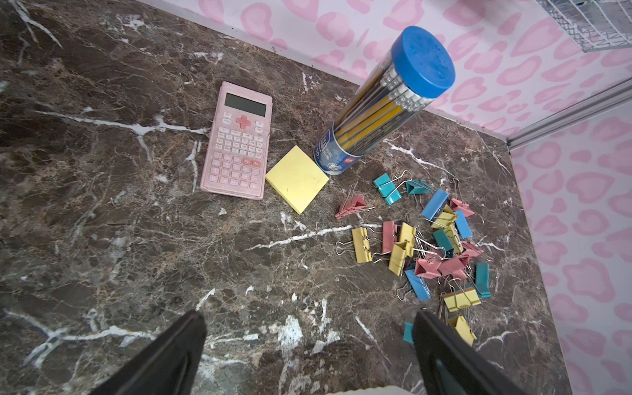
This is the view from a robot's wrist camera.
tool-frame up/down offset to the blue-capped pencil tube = 7 centimeters up
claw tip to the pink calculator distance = 27 centimeters
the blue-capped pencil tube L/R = right
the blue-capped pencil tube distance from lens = 23 centimeters
